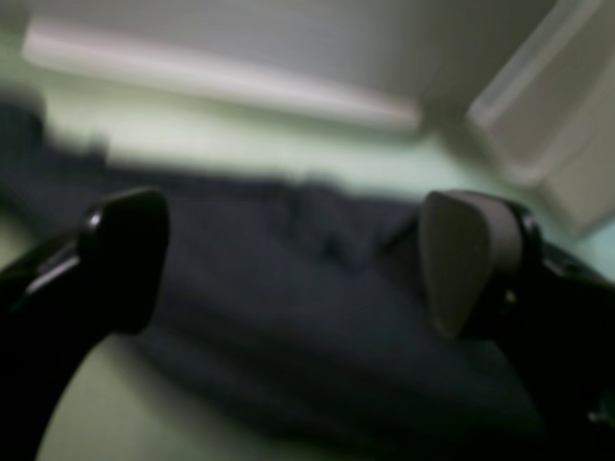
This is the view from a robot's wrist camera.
What's the depth of the spot at <614, 259> in this frame?
=> 46.2 centimetres.
What's the depth of the spot at <543, 109> in this frame?
=> 52.2 centimetres.
What's the depth of the spot at <603, 63> in this frame?
=> 45.7 centimetres.
What's the depth of the spot at <439, 137> in this frame?
=> 52.0 centimetres.
What's the depth of the spot at <348, 213> in this frame?
=> 37.4 centimetres.
